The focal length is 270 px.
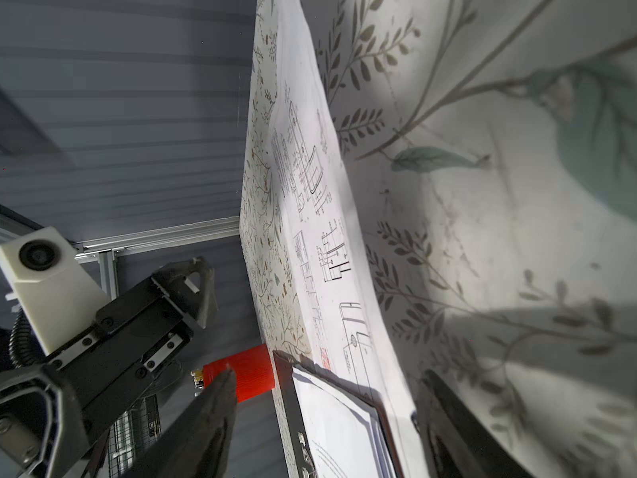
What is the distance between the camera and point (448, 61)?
7.7cm

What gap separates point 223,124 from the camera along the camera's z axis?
1.530 feet

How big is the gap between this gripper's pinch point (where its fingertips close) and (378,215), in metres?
0.071

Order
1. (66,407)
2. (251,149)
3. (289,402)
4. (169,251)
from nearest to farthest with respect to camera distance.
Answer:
(66,407) < (251,149) < (289,402) < (169,251)

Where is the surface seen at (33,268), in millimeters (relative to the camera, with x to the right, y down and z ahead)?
(-201, 19, 197)

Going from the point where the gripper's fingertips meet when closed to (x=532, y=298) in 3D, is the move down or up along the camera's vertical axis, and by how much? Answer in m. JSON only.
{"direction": "up", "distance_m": 0.034}

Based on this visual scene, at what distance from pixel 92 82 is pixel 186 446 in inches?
16.90

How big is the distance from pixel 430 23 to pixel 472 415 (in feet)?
0.349

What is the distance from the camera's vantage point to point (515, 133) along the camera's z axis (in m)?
0.063

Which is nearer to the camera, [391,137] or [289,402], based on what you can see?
[391,137]

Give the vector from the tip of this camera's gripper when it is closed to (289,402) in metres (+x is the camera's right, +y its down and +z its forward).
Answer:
(-0.055, 0.230, 0.400)

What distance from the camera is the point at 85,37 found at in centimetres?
28.4

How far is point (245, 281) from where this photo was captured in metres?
0.888

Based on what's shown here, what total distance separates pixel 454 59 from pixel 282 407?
0.702 meters

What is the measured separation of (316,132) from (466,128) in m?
0.114

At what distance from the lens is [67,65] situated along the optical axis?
308mm

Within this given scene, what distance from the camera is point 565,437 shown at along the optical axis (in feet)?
0.215

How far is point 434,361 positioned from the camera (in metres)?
0.107

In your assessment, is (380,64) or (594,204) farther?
(380,64)

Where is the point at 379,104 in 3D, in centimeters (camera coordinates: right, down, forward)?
(2.5, -5.2, 10.9)

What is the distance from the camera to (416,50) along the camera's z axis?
0.285ft

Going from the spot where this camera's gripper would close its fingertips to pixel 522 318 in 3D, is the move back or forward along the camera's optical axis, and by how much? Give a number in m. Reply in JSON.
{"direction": "back", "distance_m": 0.025}

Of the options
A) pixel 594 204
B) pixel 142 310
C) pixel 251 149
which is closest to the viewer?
pixel 594 204

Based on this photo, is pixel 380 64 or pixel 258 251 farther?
pixel 258 251

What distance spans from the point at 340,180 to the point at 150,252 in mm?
854

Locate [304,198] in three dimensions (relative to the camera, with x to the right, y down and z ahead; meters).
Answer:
(-0.011, -0.031, 0.222)

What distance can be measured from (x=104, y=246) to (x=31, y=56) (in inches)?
23.52
